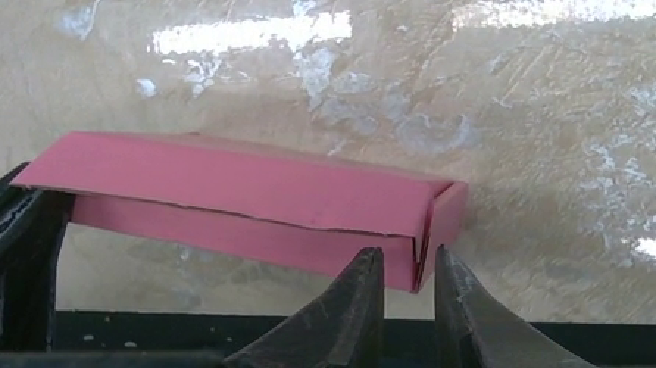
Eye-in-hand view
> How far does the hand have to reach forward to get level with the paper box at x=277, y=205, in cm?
1.7 cm
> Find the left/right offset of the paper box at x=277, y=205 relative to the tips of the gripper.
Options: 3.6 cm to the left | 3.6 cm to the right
3.6 cm to the left
